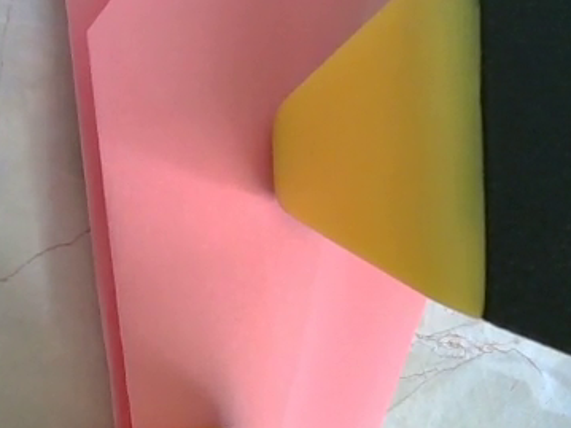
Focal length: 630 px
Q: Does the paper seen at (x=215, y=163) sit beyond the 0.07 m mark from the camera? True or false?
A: True
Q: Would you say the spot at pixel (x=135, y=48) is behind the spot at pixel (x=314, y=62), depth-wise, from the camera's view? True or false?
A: False
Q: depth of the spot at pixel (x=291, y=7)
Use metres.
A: 0.112 m
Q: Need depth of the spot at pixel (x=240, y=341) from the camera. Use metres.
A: 0.104 m
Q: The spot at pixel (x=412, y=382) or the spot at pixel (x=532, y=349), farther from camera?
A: The spot at pixel (x=532, y=349)
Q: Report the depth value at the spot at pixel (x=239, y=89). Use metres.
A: 0.101 m
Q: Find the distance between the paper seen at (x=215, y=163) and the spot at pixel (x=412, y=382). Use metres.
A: 0.086 m
